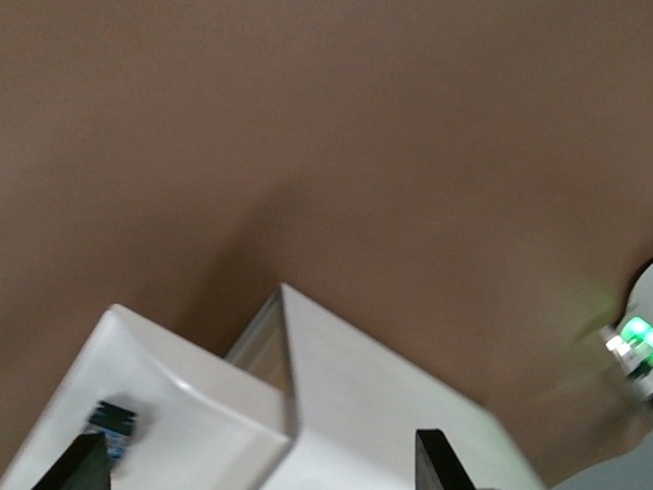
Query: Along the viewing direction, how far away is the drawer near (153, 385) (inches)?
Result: I'd estimate 15.7 in.
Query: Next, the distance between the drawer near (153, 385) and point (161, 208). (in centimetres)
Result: It's about 23.6 cm.
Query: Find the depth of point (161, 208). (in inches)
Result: Point (161, 208) sits about 22.6 in away.
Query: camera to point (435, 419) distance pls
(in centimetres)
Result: Somewhere near 55.7 cm.
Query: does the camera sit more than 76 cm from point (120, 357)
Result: No
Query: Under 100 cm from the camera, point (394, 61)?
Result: Yes
